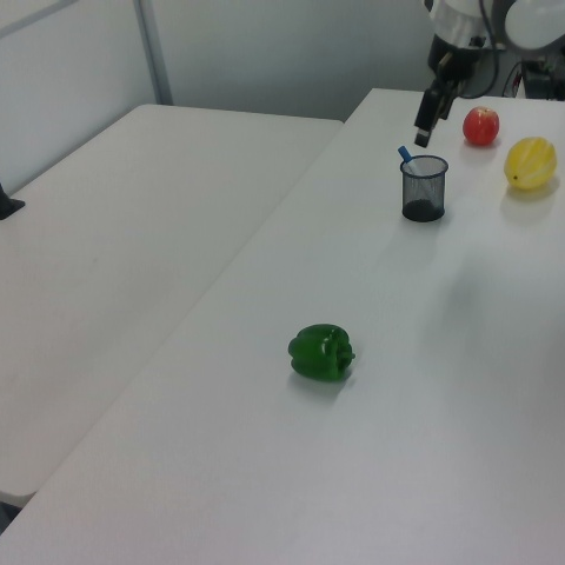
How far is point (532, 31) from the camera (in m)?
0.853
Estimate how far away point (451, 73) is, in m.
1.030
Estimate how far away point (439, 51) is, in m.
1.021
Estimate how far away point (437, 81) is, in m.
1.047
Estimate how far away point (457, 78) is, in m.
1.036
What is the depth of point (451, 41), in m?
0.992
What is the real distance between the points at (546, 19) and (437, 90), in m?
0.227
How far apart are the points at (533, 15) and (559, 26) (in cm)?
3.4
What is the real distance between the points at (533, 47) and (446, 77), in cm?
18.4
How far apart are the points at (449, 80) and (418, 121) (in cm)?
7.2
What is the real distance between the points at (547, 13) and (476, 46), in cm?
16.4
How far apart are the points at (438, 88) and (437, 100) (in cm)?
2.7
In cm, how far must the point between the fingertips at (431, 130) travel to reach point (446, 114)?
4.5
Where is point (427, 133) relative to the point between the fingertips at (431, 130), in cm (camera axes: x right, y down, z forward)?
-1.3, 1.6, -5.2
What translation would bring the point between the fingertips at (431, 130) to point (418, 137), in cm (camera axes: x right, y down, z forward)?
-2.7, 2.1, -4.9
